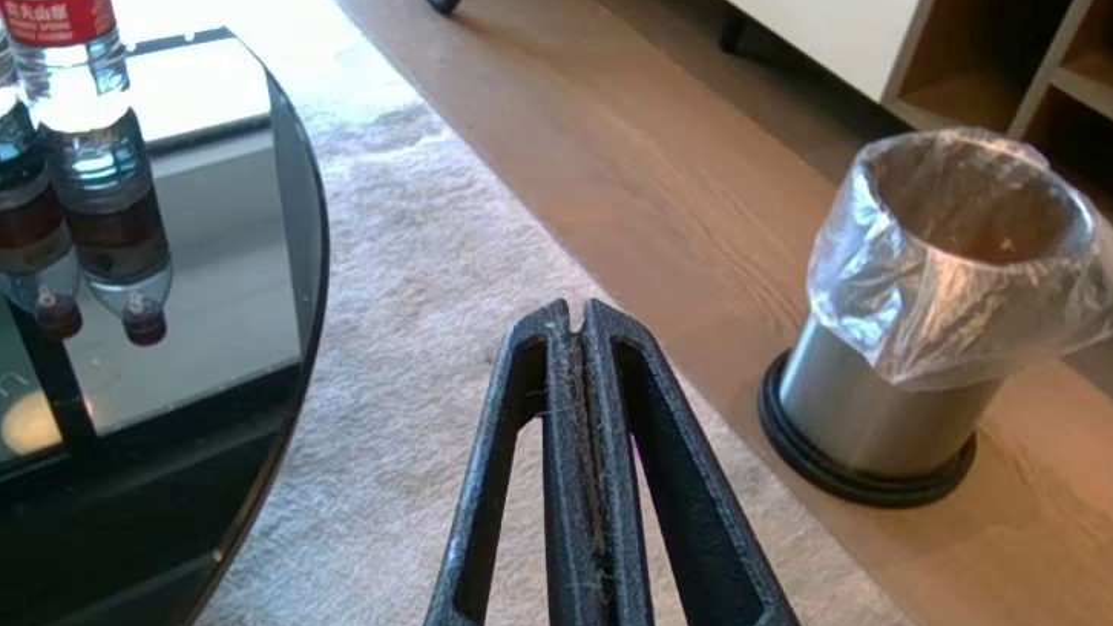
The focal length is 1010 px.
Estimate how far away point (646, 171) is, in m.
1.406
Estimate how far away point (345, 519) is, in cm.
96.5
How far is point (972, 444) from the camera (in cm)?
105.9
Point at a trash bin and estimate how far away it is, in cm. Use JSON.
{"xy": [934, 313], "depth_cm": 79.2}
